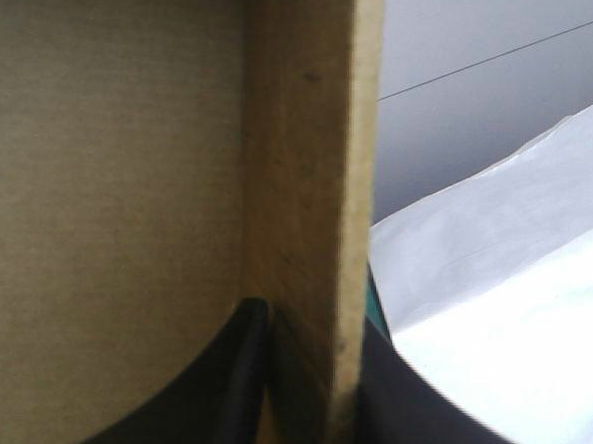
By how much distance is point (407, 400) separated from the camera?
3.08 inches

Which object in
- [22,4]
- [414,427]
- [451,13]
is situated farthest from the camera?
[451,13]

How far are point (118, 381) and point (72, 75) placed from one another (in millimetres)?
100

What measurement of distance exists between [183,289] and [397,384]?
0.327 feet

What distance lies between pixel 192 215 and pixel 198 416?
0.10 metres

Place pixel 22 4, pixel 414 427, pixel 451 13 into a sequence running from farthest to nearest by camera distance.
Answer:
pixel 451 13 > pixel 22 4 > pixel 414 427

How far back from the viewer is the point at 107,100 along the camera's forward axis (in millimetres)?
149

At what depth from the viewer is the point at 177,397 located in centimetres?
7.8

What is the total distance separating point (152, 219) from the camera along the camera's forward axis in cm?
15.9

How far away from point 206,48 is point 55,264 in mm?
82

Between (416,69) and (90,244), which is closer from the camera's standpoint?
(90,244)

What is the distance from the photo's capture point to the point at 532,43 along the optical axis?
0.45m

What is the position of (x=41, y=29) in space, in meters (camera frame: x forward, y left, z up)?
(0.142, 0.073, 0.056)

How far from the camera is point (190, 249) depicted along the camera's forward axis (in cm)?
16.4

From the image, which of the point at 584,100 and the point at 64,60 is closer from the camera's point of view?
the point at 64,60

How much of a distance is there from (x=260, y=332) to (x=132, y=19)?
10.2 centimetres

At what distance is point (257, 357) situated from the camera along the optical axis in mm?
97

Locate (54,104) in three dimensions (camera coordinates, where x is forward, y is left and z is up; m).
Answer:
(0.146, 0.072, 0.035)

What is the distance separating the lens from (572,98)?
46.7 centimetres

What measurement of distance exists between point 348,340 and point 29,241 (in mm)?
117

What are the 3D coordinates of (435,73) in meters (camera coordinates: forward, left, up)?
(0.431, -0.122, 0.130)

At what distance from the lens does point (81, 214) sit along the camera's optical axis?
0.15 meters

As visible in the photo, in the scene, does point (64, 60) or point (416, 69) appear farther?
point (416, 69)
